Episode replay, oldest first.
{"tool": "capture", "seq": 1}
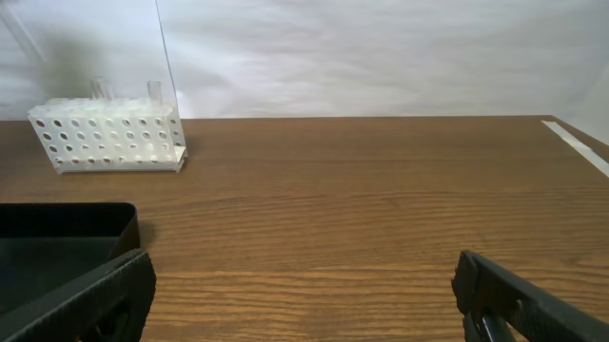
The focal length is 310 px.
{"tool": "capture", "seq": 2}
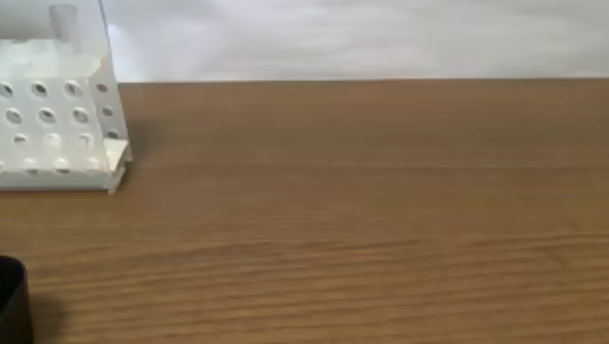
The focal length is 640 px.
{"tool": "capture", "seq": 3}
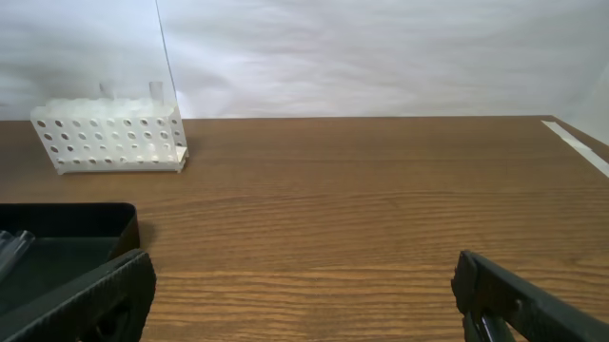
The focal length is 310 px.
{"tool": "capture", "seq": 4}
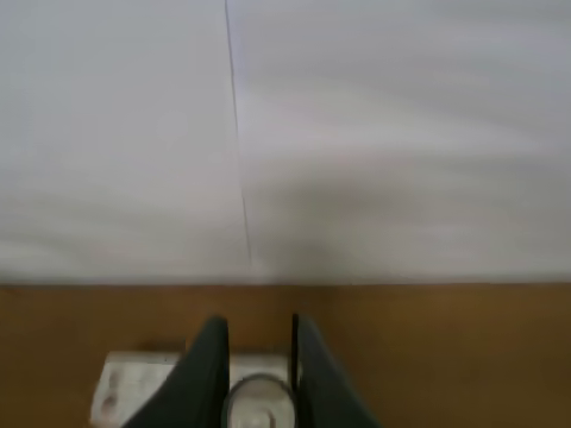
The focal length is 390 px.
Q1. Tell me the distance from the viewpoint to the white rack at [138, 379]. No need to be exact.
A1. about 347 millimetres

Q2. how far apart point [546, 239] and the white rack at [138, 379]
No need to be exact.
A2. about 474 millimetres

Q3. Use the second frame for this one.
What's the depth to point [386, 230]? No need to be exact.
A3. about 415 millimetres

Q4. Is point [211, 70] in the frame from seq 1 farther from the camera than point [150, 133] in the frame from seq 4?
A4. yes

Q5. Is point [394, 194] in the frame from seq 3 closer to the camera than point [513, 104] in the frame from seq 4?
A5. no

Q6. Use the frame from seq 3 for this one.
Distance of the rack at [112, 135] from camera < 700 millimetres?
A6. yes

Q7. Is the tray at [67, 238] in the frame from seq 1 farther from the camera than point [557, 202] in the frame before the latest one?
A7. no

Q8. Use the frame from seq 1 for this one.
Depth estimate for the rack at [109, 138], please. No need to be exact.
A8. about 423 millimetres

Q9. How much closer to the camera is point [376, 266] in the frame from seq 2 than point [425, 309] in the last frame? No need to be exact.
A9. 110 millimetres

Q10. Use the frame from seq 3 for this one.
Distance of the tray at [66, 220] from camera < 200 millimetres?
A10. no

